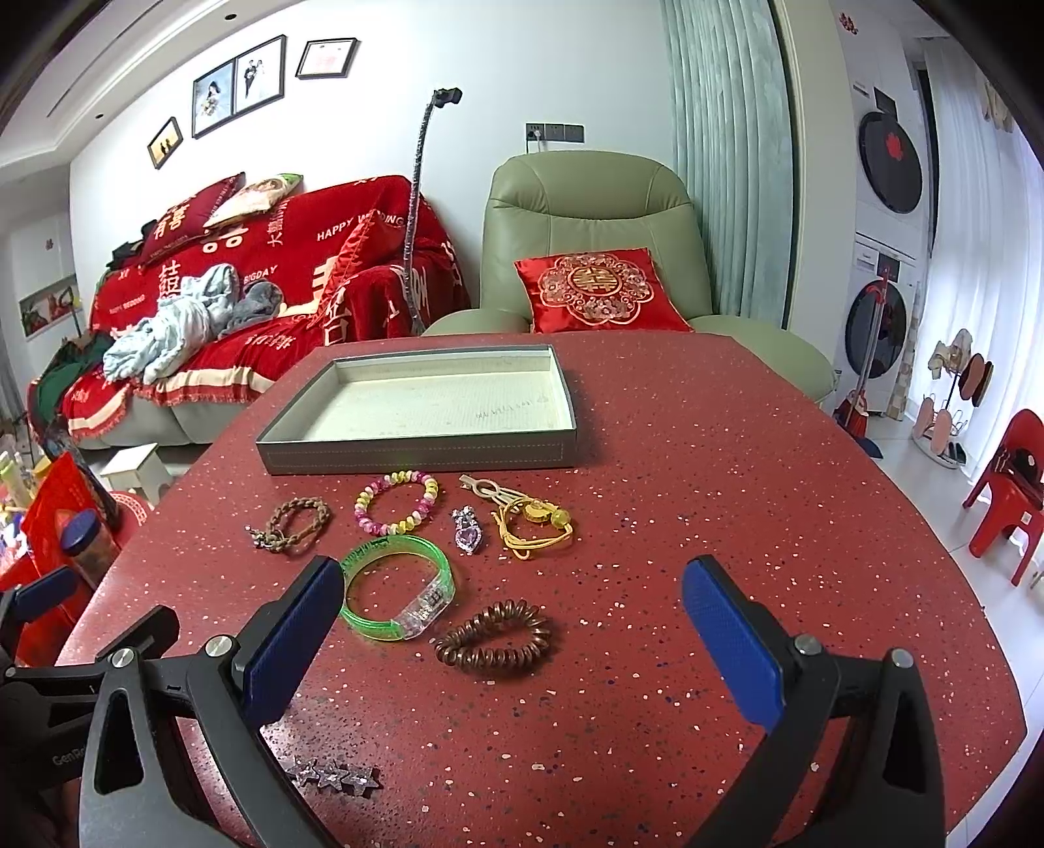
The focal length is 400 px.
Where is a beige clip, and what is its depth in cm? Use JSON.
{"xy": [483, 488], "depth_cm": 30.8}
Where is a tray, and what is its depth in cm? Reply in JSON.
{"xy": [418, 451], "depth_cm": 32.0}
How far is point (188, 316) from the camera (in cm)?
102.9
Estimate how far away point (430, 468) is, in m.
0.330
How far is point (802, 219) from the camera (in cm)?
83.2
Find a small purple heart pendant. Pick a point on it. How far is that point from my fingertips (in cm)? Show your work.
Where the fingertips would meet: pixel (514, 556), depth ~ 12.9 cm
Small purple heart pendant: pixel (468, 532), depth ~ 26.2 cm
Forward = object depth - fingertip depth = 26.2 - 12.9 = 13.3 cm
Right of the fingertips ~ -2.9 cm
Down from the fingertips ~ 2.1 cm
Straight-line distance = sqrt(forward**2 + right**2 + down**2) = sqrt(13.3**2 + (-2.9)**2 + 2.1**2) = 13.8 cm
